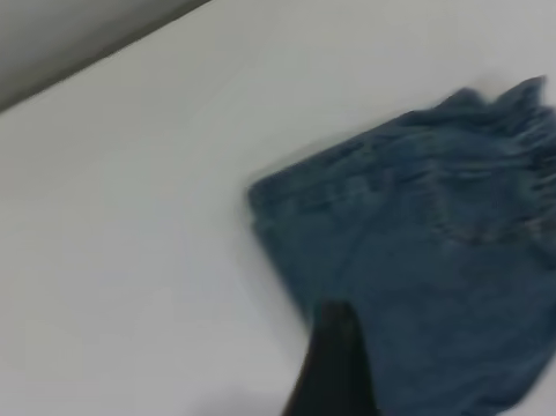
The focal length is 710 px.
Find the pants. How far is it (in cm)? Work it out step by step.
Location: (443, 258)
Edges: (383, 124), (533, 381)
Size in pixels = √((533 − 383)² + (381 − 124)²) = 298 px
Physical size ≈ 23.3 cm
Distance = focal length × physical size ÷ size in pixels = 710 × 23.3 ÷ 298 = 55.5 cm
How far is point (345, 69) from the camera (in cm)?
65.5
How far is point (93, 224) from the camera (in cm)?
61.6
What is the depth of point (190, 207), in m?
0.620
